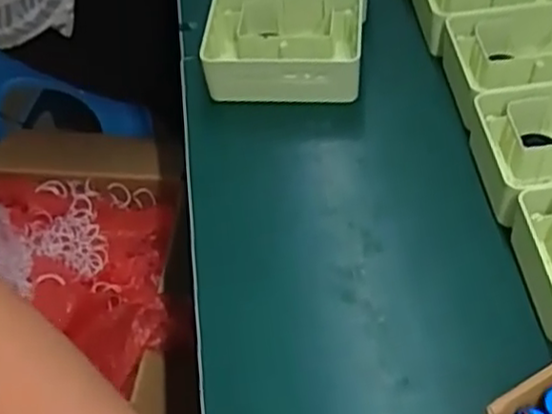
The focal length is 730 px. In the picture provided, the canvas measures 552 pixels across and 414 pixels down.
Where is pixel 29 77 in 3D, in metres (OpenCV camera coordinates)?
(-0.418, -0.219, 1.252)

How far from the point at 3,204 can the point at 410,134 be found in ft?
2.331

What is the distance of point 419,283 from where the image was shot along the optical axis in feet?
1.791

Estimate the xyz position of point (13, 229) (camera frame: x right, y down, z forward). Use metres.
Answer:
(-0.399, 0.034, 1.118)

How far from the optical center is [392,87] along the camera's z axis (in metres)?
0.715

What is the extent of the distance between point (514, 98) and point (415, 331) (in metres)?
0.210

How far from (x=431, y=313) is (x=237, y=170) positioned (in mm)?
230

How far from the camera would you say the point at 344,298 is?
0.542m

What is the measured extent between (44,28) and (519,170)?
0.780 meters

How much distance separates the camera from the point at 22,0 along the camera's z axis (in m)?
1.068

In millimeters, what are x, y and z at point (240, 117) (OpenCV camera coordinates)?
(-33, -83, 682)

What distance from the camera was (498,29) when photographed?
0.650 m

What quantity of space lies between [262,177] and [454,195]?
167 mm

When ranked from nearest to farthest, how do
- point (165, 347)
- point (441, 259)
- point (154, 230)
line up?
point (441, 259), point (165, 347), point (154, 230)

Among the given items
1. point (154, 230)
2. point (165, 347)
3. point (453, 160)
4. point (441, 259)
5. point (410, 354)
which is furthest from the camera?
point (154, 230)

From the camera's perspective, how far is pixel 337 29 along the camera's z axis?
686mm

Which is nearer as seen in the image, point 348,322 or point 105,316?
point 348,322

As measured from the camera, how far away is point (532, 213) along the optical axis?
1.725 feet

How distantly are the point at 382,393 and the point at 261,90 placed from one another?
0.986ft

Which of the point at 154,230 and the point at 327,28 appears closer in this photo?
the point at 327,28

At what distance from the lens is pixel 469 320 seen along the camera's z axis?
20.65 inches

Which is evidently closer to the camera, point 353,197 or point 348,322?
point 348,322

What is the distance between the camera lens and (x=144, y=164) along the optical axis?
3.764ft
